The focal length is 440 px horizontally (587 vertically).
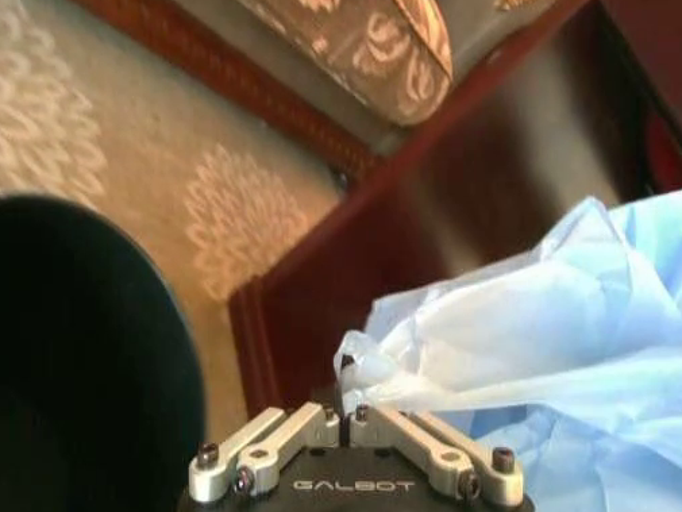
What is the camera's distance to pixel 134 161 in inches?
29.77

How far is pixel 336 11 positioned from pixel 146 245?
1.481 feet

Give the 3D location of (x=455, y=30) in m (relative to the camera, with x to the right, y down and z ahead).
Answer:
(0.299, -0.444, 1.163)

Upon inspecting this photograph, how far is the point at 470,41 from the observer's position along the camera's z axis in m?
1.151

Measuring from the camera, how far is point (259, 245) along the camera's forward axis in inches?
36.99

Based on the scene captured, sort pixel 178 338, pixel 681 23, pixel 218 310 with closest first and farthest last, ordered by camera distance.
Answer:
pixel 178 338, pixel 681 23, pixel 218 310

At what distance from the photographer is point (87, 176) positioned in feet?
2.190

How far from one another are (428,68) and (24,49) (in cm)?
79.8

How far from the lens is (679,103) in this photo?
49.1cm

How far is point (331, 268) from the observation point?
719 mm

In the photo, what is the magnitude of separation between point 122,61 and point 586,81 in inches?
30.82

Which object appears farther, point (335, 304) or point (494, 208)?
point (335, 304)

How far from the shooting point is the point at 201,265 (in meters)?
0.791

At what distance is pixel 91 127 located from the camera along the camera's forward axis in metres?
0.706

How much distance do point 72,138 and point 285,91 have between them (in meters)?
0.462

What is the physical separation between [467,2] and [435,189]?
2.252 ft

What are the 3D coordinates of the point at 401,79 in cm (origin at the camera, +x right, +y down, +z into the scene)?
(13.5, -29.9, 99.6)

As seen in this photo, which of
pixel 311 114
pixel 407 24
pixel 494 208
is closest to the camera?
pixel 494 208

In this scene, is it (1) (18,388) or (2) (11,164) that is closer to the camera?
(1) (18,388)

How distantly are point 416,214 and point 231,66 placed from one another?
467mm

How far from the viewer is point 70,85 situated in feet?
2.310

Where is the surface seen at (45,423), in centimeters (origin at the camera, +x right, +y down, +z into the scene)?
(-31.3, 13.3, 44.6)
